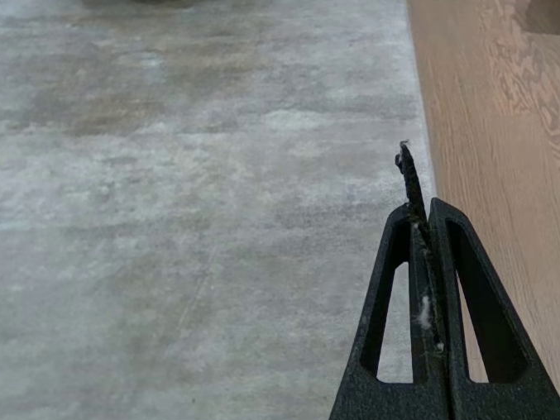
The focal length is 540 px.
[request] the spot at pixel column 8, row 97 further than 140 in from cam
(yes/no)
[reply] no
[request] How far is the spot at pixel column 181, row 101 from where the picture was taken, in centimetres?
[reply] approximately 139.0 cm
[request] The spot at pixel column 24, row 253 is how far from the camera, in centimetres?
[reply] approximately 111.1 cm
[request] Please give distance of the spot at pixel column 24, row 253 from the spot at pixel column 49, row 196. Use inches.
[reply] approximately 6.0 in
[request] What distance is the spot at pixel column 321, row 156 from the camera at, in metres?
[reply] approximately 1.172 m
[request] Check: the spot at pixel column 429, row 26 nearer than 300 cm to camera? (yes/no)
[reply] yes
